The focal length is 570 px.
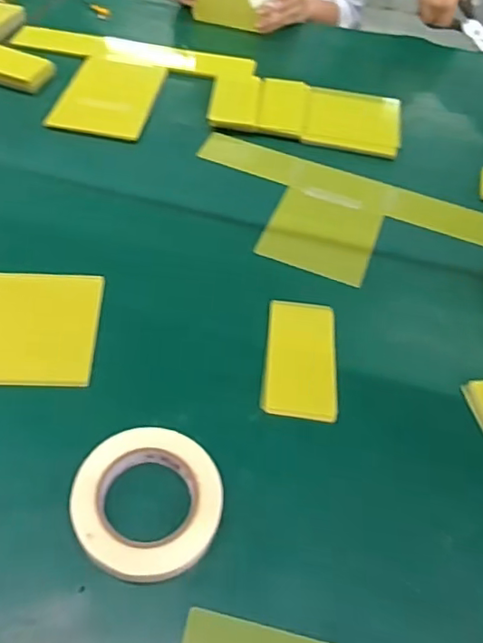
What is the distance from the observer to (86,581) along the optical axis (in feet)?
1.486

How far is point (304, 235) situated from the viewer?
2.347 feet

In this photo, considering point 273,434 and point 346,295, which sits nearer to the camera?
point 273,434

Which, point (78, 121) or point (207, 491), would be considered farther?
point (78, 121)

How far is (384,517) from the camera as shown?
51.6cm

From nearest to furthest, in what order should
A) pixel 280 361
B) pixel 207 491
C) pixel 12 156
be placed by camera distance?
pixel 207 491 < pixel 280 361 < pixel 12 156

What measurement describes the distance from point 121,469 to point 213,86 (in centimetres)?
63.3

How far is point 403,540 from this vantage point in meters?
0.505

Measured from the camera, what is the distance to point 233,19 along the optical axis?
1.028 metres

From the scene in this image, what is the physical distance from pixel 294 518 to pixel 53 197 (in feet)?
1.615

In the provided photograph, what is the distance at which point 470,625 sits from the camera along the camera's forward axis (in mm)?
466

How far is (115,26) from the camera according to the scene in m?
1.033

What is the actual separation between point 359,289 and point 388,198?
14.9 centimetres

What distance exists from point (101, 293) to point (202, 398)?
16.7cm

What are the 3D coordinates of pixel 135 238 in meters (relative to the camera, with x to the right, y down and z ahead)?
(-0.135, -0.106, 0.714)

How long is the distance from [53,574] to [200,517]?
0.400ft

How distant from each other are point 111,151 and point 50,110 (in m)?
0.134

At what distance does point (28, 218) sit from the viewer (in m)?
0.710

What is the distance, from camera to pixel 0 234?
69.7cm

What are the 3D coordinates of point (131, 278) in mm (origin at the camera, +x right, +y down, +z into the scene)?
(-135, -54, 693)

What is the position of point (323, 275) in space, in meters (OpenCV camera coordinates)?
(0.099, -0.056, 0.690)

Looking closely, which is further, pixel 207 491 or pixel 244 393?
pixel 244 393

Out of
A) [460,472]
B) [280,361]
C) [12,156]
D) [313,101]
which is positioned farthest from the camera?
[313,101]
